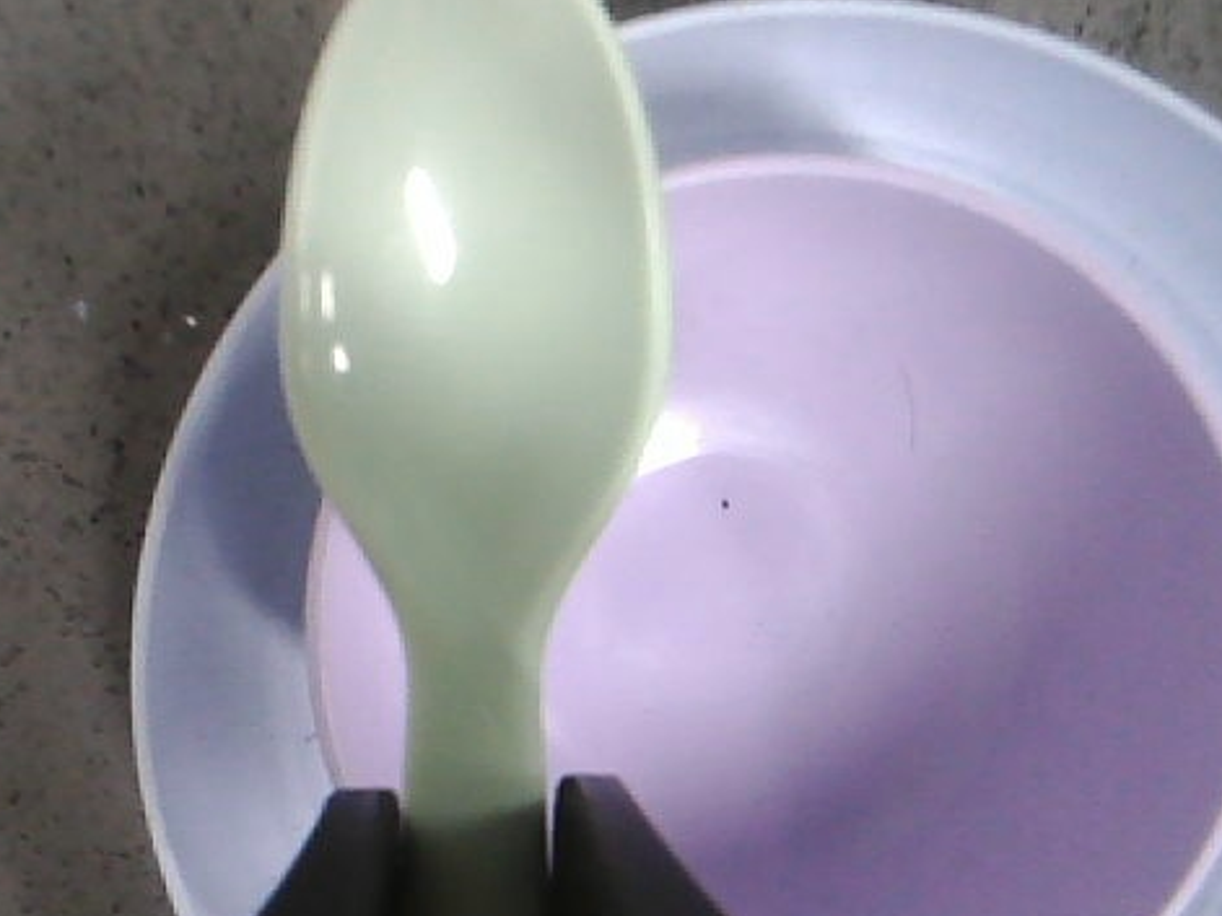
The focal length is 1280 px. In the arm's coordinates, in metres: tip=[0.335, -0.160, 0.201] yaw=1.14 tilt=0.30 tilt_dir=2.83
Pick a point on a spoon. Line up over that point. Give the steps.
Spoon: pixel (478, 289)
Going straight down, the gripper lands at: (479, 870)
Gap right in the picture ≈ 0.000 m
Gap up in the picture ≈ 0.054 m
Picture right, in the arm's axes = (cos(yaw), sin(yaw)) = (cos(1.14), sin(1.14)) = (0.418, 0.909)
Picture up, in the arm's axes = (-sin(yaw), cos(yaw)) = (-0.909, 0.418)
Move = gap right · picture right + gap up · picture up = 0.000 · (0.418, 0.909) + 0.054 · (-0.909, 0.418) = (-0.049, 0.023) m
Target = tip + move = (0.335, -0.160) + (-0.049, 0.023) = (0.286, -0.137) m
Length of the move = √((-0.049)² + 0.023²) = 0.054 m
Lined up to begin with (within 0.02 m)? 0.054 ≥ 0.02, so no
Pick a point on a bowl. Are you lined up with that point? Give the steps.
Bowl: pixel (1140, 530)
Going straight down, the gripper lands at: (479, 870)
Gap right in the picture ≈ 0.097 m
Gap up in the picture ≈ 0.029 m
Picture right, in the arm's axes = (cos(yaw), sin(yaw)) = (cos(1.14), sin(1.14)) = (0.418, 0.909)
Picture up, in the arm's axes = (-sin(yaw), cos(yaw)) = (-0.909, 0.418)
Move = gap right · picture right + gap up · picture up = 0.097 · (0.418, 0.909) + 0.029 · (-0.909, 0.418) = (0.014, 0.100) m
Target = tip + move = (0.335, -0.160) + (0.014, 0.100) = (0.349, -0.060) m
Length of the move = √(0.014² + 0.100²) = 0.101 m
Lined up (within 0.02 m)? 0.101 ≥ 0.02, so no
